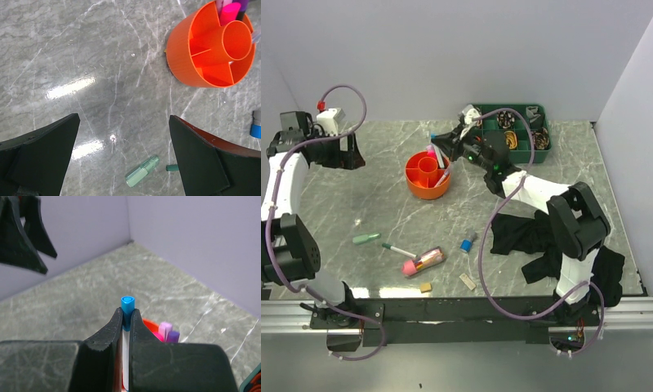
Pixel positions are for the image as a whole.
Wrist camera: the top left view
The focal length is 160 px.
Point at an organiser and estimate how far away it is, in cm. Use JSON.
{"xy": [212, 49], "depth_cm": 26.5}
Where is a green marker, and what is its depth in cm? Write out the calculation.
Location: (141, 171)
Edges: (126, 182), (158, 157)
Apparent size = √((158 − 126)² + (182 − 157)²) = 41 px
Physical size ≈ 8.7 cm
Distance = focal length × physical size / apparent size = 160 × 8.7 / 41 = 34.0 cm
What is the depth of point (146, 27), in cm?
33.8
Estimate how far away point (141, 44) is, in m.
0.34
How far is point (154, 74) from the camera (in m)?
0.35
